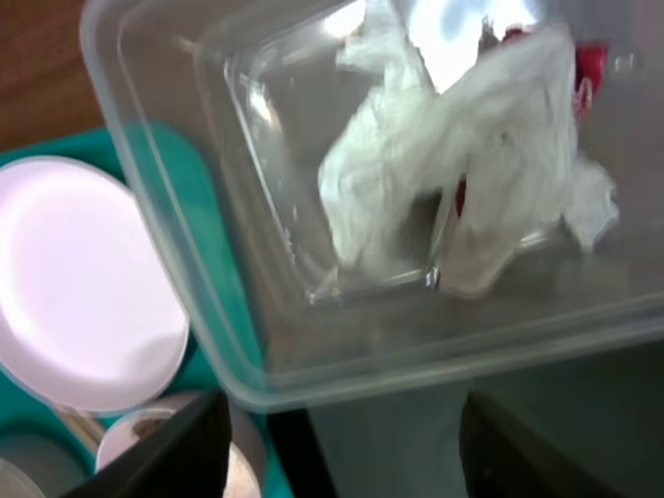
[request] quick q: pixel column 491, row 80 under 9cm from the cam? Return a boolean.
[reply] False
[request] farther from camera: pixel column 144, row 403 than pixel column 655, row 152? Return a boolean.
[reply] True
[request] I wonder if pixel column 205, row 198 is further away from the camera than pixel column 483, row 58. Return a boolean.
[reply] True
